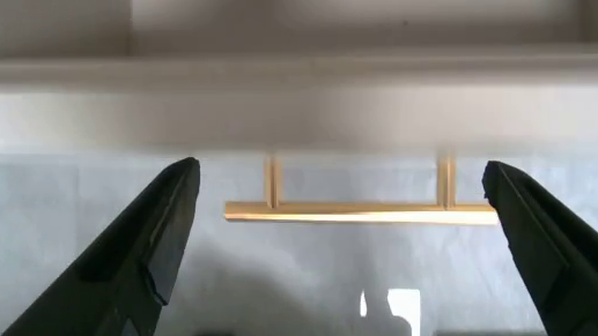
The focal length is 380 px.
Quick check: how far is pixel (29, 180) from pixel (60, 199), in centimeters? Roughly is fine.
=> 8 centimeters
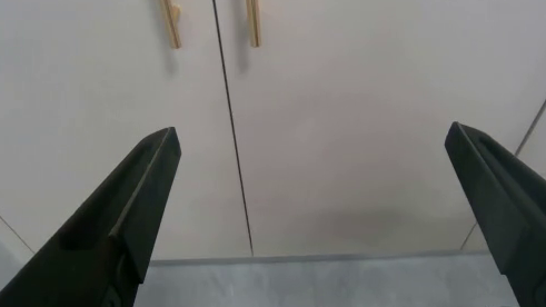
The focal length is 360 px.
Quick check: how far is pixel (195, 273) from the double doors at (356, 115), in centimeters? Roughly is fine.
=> 55 centimeters
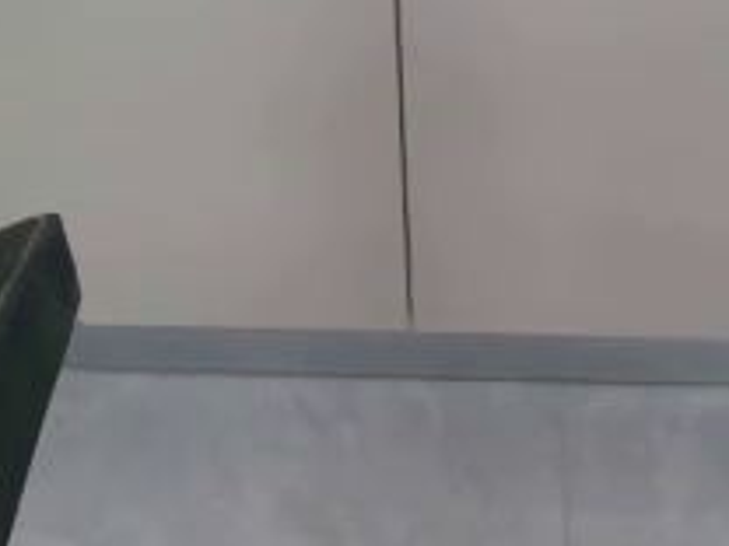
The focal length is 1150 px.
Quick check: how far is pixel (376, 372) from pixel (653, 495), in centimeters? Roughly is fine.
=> 26 centimeters
